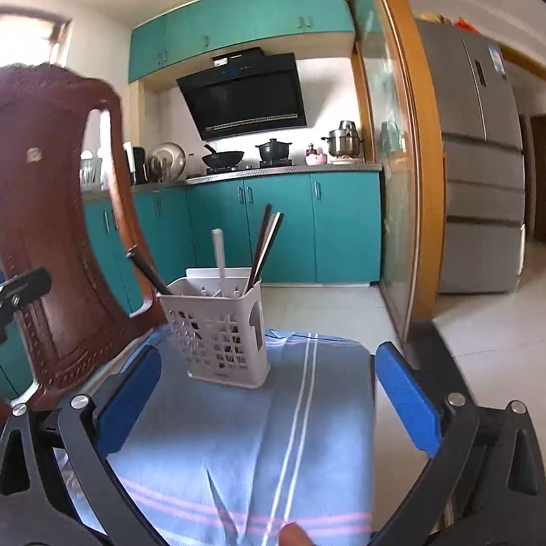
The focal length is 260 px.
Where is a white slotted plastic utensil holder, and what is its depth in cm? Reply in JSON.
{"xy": [218, 334], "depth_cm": 33.2}
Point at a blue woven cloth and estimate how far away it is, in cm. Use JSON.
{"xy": [216, 463], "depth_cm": 22.6}
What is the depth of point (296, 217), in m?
1.528
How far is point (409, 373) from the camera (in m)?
0.081
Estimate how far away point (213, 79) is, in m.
1.423
